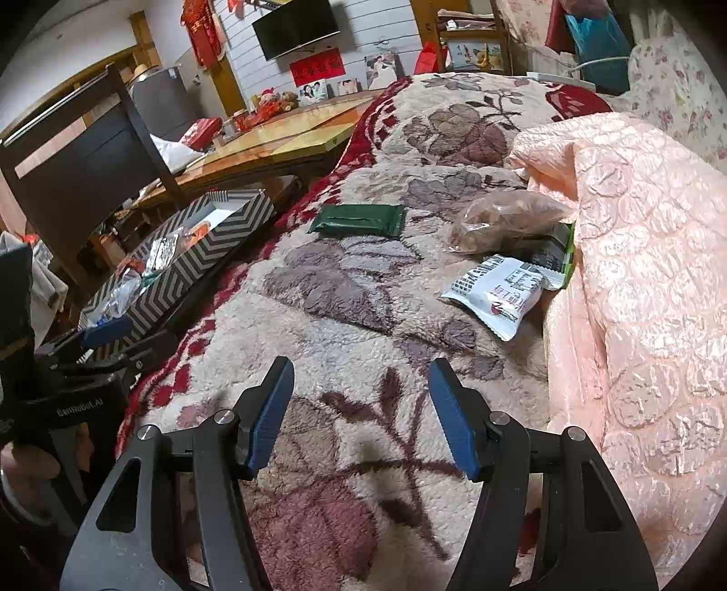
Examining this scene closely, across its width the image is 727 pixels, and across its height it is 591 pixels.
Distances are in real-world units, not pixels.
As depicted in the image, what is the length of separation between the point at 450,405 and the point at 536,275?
117mm

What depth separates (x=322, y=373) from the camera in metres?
0.177

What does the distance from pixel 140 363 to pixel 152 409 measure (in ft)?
0.312

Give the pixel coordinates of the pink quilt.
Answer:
(635, 273)

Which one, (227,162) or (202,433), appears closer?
(202,433)

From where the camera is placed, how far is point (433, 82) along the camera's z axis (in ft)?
1.440

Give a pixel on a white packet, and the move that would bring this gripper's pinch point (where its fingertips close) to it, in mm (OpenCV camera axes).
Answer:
[495,290], offset (82, -41, 28)

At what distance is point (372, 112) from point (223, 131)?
1.379 metres

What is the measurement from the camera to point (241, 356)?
202mm

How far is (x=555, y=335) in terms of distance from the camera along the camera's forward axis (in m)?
0.142

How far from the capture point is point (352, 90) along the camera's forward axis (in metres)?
1.662

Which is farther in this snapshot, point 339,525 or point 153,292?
point 153,292

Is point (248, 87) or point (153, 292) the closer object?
point (153, 292)

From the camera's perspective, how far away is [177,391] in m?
0.196

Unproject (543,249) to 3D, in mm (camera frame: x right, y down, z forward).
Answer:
(135, -35, 172)

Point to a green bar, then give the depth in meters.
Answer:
(359, 220), 0.271 meters

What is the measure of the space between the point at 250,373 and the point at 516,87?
61.1 cm

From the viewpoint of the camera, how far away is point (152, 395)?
0.645 feet

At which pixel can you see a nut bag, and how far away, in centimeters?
[505,217], 16.6 centimeters

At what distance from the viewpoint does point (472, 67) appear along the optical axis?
0.927 meters

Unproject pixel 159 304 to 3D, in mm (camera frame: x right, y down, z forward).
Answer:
(-217, 7, 247)
